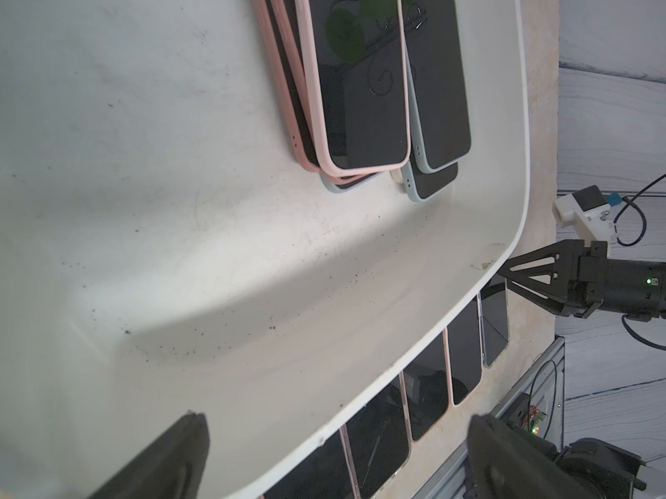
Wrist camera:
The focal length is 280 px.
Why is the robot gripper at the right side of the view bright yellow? It isn't yellow; it's black.
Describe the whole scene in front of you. A large white bin with small dark specks on its surface holds stacks of phones with dark screens and pink or pale blue edges. More phones lie in a row on a light surface outside the bin. Another black robot gripper is at the right, near some cables and a pale panelled surface.
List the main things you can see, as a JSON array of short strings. ["white bin", "stacked phones", "row of phones outside the bin", "black robot gripper", "dark gripper fingers at the bottom edge", "black cables"]
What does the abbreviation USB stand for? Universal Serial Bus
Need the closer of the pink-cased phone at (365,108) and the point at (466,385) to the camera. pink-cased phone at (365,108)
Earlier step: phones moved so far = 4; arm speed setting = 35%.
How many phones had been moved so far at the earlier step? 4 phones had been moved so far.
